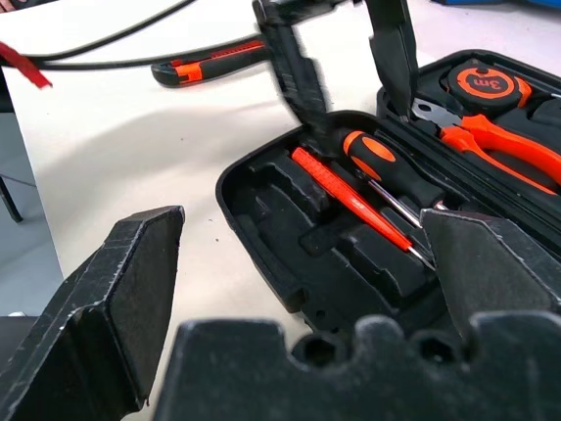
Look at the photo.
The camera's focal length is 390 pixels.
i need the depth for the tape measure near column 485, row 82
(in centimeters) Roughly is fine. 31 cm
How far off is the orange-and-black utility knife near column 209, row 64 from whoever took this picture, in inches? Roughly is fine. 15 in
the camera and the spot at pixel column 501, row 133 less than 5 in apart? No
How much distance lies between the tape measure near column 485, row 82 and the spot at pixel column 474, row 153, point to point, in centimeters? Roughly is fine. 9 cm
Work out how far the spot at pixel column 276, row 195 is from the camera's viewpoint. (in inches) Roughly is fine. 11 in
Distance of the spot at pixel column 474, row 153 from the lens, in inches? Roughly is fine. 10 in
